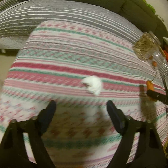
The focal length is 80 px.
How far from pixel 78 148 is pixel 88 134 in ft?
0.109

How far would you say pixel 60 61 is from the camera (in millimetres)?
167

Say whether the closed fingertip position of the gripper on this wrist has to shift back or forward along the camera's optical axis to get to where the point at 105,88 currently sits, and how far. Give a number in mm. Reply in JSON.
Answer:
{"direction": "forward", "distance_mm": 42}

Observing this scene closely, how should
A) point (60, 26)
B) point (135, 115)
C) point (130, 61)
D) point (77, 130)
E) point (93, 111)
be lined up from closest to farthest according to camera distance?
1. point (77, 130)
2. point (93, 111)
3. point (135, 115)
4. point (60, 26)
5. point (130, 61)

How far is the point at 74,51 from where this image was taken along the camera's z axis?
0.626 feet

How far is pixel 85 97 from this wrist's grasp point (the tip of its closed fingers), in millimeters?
22

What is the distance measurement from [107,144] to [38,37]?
323 millimetres

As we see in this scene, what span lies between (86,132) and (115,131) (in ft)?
0.219

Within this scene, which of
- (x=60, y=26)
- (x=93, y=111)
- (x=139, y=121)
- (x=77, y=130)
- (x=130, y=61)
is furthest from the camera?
(x=130, y=61)

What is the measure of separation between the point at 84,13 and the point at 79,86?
1.114 feet

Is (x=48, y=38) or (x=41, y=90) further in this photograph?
(x=48, y=38)

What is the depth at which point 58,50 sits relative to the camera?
17.8 cm

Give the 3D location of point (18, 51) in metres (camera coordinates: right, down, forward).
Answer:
(-0.467, -0.231, 0.384)

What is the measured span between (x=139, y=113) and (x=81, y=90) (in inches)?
7.01

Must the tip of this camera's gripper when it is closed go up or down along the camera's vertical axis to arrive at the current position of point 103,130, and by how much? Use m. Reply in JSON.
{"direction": "down", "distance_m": 0.062}

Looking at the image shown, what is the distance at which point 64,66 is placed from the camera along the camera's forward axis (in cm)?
16.5

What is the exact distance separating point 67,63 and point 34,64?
7.6 cm

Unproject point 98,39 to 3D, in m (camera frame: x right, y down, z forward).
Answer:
(0.054, -0.159, 0.249)

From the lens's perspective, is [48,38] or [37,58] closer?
[37,58]

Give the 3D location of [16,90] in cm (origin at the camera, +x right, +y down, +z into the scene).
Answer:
(-12.9, 1.4, 11.3)

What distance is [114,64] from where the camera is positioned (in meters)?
0.219

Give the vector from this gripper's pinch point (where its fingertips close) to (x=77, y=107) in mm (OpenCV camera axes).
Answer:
(-7, 12, 8)

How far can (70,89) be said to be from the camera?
149mm

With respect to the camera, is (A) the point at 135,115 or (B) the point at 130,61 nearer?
(A) the point at 135,115

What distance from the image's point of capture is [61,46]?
18.6 cm

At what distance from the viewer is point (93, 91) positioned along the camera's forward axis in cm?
14.9

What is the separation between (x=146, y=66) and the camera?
0.299 meters
